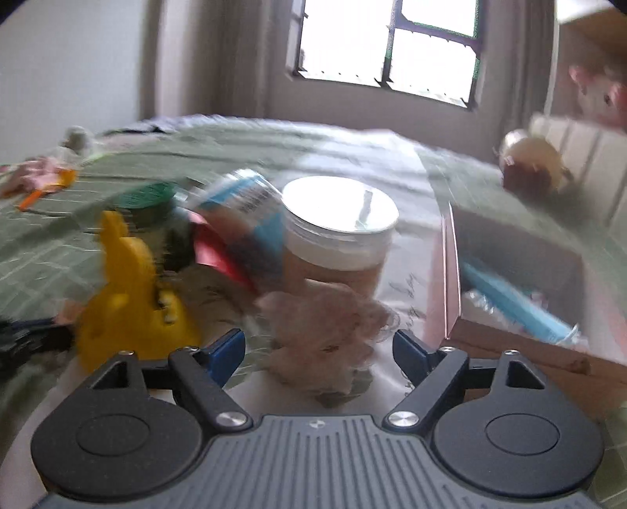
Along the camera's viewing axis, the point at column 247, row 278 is 24 centimetres out.
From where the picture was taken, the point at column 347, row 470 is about 4 centimetres away.
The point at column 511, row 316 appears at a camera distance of 21 centimetres.
